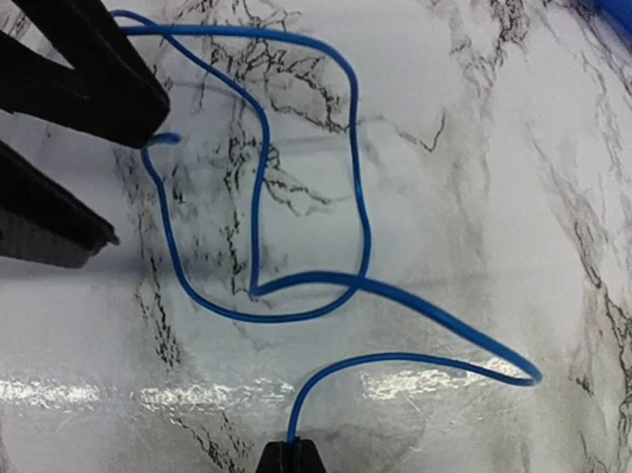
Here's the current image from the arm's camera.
- the point at (590, 143) depth: 12 centimeters
- the point at (229, 310) depth: 11 centimeters
- estimated depth of the point at (440, 265): 11 centimeters
- the point at (495, 163) ↔ the point at (625, 403) distance: 9 centimeters
